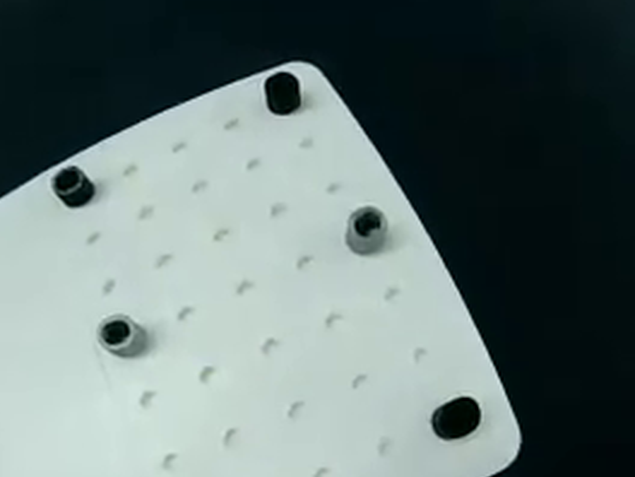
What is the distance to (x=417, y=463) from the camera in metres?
0.13

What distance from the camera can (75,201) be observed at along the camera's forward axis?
16.4cm

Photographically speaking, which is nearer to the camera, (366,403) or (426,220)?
(366,403)

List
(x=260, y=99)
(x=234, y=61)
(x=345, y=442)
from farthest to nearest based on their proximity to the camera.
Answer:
(x=234, y=61) > (x=260, y=99) > (x=345, y=442)

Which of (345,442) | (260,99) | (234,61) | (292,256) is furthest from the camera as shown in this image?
(234,61)

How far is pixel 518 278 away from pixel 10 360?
17.4 cm

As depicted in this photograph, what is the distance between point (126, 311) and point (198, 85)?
0.10m

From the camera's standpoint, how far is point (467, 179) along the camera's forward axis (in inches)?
7.06

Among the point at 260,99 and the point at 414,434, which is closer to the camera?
the point at 414,434

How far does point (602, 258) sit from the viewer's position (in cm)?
16.8

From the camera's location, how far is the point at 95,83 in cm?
20.5

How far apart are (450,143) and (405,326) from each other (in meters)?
0.08

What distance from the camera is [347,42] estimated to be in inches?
8.22

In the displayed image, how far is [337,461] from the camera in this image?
13.2 centimetres

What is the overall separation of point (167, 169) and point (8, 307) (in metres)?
0.07

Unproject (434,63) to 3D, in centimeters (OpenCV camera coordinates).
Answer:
(5.1, -7.6, 20.4)

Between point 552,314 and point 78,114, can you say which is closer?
point 552,314

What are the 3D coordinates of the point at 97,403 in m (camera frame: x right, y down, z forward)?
(-0.067, 0.049, 0.138)

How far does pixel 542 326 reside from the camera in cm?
15.7

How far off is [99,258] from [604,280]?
0.18m

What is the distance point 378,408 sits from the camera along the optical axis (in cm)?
13.9

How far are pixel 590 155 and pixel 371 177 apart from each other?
98 mm

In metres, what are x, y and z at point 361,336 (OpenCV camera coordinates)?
(0.013, 0.028, 0.147)
